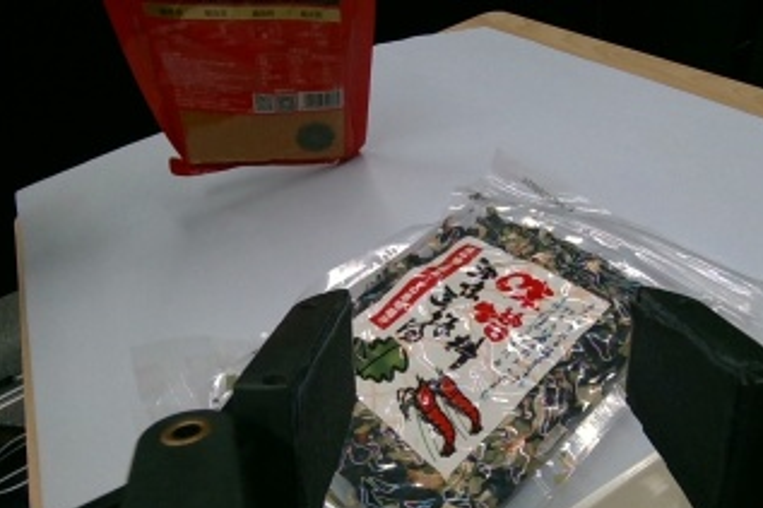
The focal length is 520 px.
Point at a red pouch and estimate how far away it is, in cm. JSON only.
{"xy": [251, 66], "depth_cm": 34.8}
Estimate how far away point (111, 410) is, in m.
0.287
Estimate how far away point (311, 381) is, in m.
0.073
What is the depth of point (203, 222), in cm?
40.1
